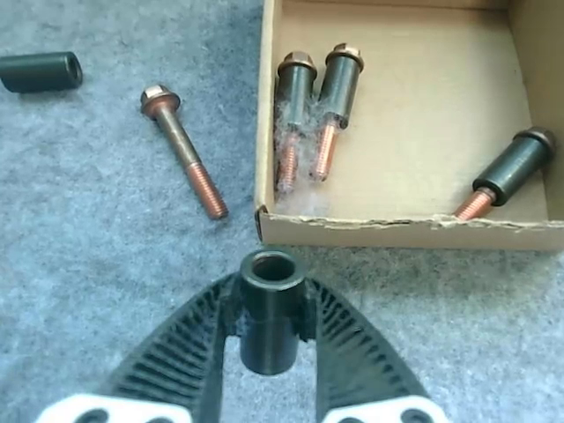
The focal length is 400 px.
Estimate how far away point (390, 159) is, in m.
0.21
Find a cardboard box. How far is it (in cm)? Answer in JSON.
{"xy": [461, 74], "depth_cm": 22.8}
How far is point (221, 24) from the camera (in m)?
0.23
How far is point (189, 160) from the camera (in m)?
0.19
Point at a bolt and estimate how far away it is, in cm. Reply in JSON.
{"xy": [159, 101], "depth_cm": 19.8}
